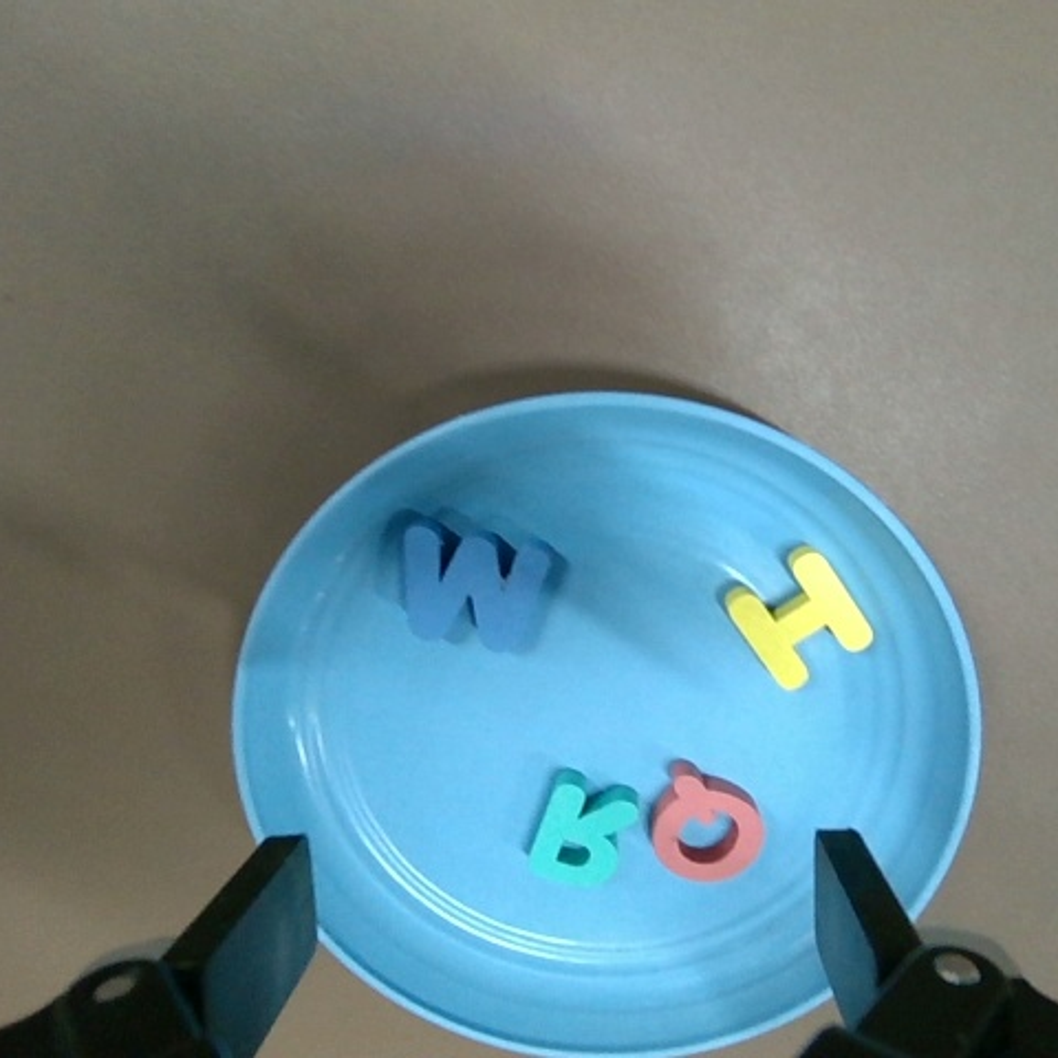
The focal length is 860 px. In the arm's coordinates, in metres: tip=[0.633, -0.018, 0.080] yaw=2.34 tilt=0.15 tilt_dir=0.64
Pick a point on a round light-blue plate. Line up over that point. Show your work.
Round light-blue plate: at (355, 730)
Spot straight below the gripper: (585, 672)
Error right in the picture ≈ -0.066 m
Error up in the picture ≈ -0.016 m
Picture right, in the arm's axes = (cos(yaw), sin(yaw)) = (cos(2.34), sin(2.34)) = (-0.696, 0.718)
Picture up, in the arm's axes = (-sin(yaw), cos(yaw)) = (-0.718, -0.696)
Move = error right * picture right + error up * picture up = -0.066 * (-0.696, 0.718) + (-0.016) * (-0.718, -0.696) = (0.057, -0.036) m
Goal = tip + move = (0.633, -0.018) + (0.057, -0.036) = (0.690, -0.054) m
Distance to move = sqrt(0.057^2 + (-0.036)^2) = 0.067 m
Lined up to begin with (within 0.02 m)? 0.067 >= 0.02, so no
